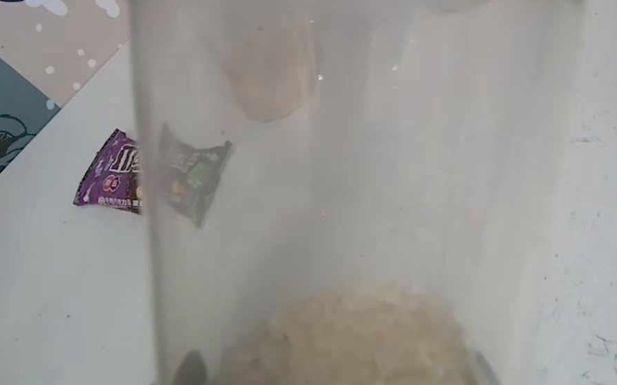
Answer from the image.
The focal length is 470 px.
Which one is more distant from the lens: pixel [163, 360] or pixel [529, 361]? pixel [163, 360]
Which one is more distant from the lens: pixel [58, 284] or pixel [199, 359]? pixel [58, 284]
Which one is more distant from the lens: pixel [597, 271] or pixel [98, 166]? pixel [98, 166]
Can you tell how far pixel [86, 282] is from the camera, in inches? A rough figure will do. Number only. 14
how far is it pixel [529, 361] to pixel [58, 284]
[inches] A rough figure will do. Number only. 12
For the log: distance between pixel [98, 166] and pixel [199, 359], in inches? A rough figure will do. Number only. 13
